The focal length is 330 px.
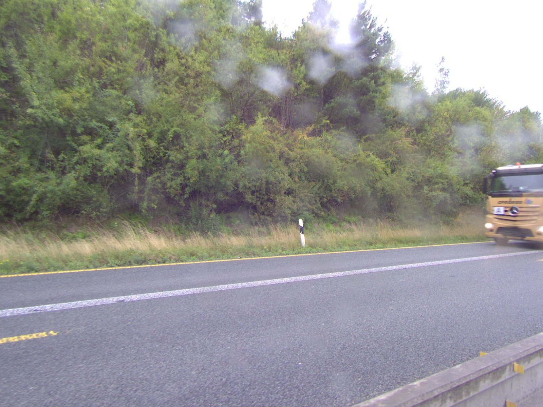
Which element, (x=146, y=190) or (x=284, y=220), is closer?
(x=146, y=190)

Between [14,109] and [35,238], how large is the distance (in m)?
4.31

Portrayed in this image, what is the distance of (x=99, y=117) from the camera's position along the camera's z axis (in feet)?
38.5

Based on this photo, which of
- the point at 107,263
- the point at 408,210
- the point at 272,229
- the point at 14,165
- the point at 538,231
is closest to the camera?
the point at 107,263

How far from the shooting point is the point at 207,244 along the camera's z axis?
32.8 ft

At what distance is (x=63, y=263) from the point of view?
7523 millimetres

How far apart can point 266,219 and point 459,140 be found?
87.6 feet

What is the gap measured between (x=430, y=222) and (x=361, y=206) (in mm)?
3896

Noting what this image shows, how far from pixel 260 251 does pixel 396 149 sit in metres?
13.4

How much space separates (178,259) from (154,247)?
1.20 m

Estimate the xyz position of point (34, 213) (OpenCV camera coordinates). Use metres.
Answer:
(-7.21, 0.28, 10.09)

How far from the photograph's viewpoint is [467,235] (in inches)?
651

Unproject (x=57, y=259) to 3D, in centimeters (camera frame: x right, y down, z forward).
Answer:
(-489, 124, 756)

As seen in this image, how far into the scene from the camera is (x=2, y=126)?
39.4ft

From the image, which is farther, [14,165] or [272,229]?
[272,229]

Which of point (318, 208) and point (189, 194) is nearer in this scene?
point (189, 194)

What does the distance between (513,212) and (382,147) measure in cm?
819

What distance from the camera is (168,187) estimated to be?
461 inches

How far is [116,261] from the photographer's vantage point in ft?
26.3

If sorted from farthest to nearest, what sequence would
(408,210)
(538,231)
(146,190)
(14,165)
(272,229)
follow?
(408,210), (538,231), (272,229), (146,190), (14,165)

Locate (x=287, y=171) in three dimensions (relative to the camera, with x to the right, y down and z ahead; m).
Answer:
(0.71, -1.40, 15.31)

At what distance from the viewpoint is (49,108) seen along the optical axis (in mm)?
10262

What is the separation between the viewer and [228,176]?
39.2ft
